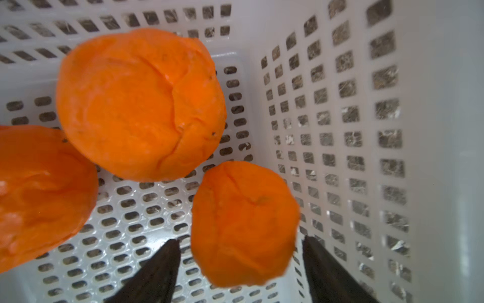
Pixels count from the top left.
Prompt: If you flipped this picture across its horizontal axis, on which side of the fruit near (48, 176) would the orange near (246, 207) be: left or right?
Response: Right.

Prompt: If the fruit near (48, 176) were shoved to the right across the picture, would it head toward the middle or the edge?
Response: The middle.

